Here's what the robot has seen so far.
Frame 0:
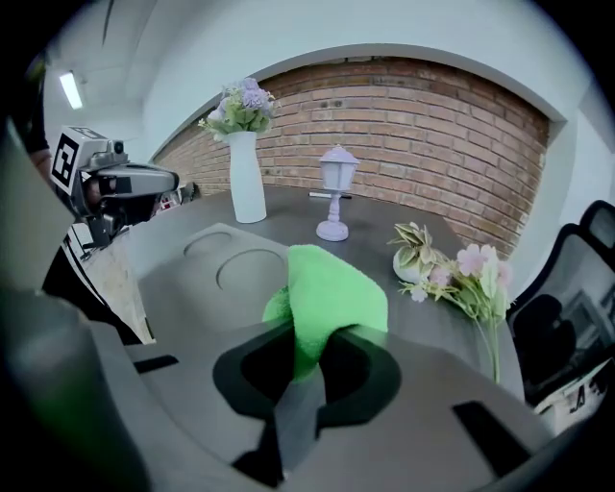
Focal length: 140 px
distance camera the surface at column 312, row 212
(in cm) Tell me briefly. 46.0 cm or so.
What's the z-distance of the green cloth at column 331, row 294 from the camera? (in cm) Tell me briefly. 9.3 cm or so.
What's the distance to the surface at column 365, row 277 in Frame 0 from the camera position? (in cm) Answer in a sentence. I'd say 10.6 cm.
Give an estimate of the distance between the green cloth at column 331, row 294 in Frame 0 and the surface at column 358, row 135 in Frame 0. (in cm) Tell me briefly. Best guess: 73.5 cm.
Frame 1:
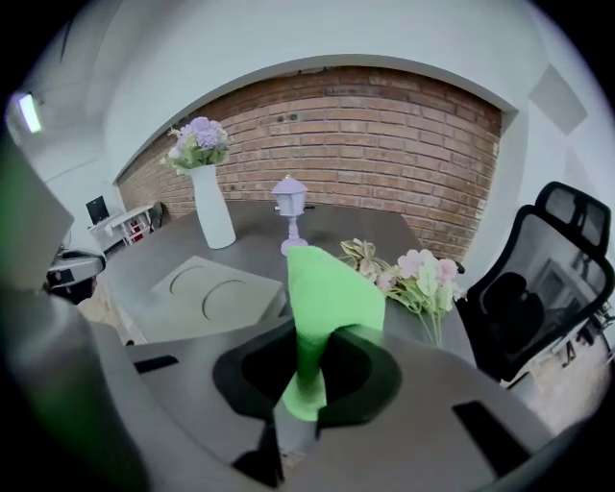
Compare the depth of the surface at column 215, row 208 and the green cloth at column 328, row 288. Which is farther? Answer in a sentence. The more distant is the surface at column 215, row 208.
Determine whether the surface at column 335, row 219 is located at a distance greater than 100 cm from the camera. No
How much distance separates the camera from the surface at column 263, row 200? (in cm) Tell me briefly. Roughly 84.8 cm.
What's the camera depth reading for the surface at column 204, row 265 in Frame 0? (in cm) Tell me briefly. Depth: 16.2 cm.
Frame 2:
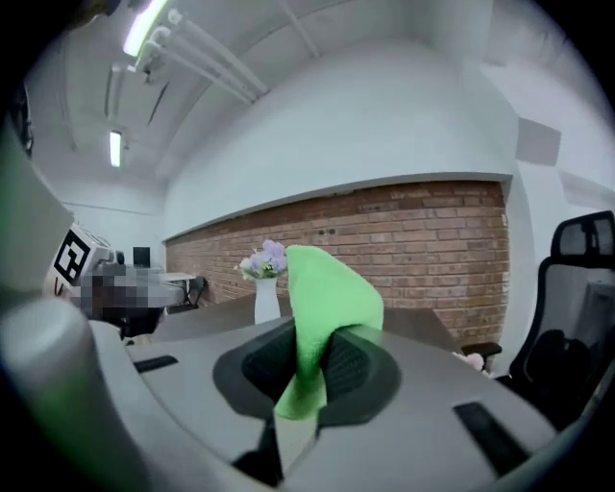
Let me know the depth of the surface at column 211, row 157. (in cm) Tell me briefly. Roughly 148.6 cm.
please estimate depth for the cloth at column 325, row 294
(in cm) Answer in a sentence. The camera is 9.5 cm from the cloth at column 325, row 294.
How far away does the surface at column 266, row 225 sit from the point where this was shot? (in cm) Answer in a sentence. I'd estimate 113.5 cm.
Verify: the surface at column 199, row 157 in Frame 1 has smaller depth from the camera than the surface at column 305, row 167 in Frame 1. Yes
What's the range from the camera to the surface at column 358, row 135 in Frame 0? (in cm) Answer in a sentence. It's about 54.7 cm away.
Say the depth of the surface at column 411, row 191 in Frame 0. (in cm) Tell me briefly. About 55.6 cm.
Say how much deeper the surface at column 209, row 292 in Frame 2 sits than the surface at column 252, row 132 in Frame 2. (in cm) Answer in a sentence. The surface at column 209, row 292 in Frame 2 sits 47.4 cm further back.
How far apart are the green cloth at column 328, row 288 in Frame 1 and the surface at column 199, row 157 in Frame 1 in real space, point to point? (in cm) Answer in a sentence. I get 38.8 cm.
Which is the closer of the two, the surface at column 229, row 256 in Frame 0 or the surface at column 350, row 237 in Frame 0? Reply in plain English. The surface at column 229, row 256 in Frame 0, by the look of it.
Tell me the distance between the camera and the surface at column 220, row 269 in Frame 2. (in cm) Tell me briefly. Maybe 144.8 cm.
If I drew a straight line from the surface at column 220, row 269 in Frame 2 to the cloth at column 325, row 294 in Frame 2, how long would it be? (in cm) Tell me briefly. Just about 170.2 cm.
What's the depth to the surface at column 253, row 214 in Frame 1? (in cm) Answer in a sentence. I'd estimate 64.1 cm.
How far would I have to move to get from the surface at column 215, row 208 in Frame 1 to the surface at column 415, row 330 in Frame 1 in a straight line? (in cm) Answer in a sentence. It's about 52.3 cm.
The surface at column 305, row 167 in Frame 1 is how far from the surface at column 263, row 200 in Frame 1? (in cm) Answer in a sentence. My estimate is 32.8 cm.
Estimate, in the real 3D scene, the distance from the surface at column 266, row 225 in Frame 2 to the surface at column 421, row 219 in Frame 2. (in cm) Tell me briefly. Straight line: 105.4 cm.
